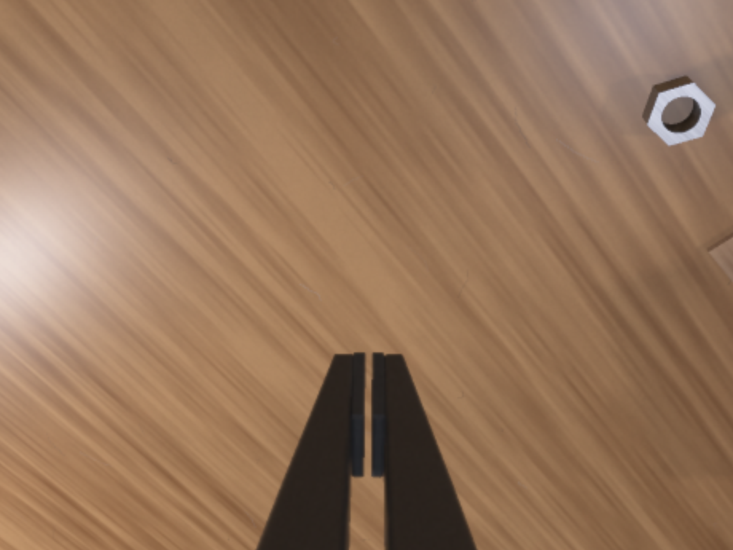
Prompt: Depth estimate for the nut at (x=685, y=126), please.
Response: 20.2 centimeters

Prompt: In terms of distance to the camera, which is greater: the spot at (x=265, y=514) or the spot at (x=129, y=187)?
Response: the spot at (x=265, y=514)

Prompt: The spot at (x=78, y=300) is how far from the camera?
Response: 27.1 centimeters

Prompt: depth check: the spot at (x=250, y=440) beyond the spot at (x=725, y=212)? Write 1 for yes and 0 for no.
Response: 1

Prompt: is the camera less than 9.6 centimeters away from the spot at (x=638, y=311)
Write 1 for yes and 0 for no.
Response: 0

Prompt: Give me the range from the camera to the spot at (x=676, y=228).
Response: 22.3 centimeters

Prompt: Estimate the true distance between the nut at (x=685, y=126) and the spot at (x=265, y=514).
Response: 23.1 centimeters

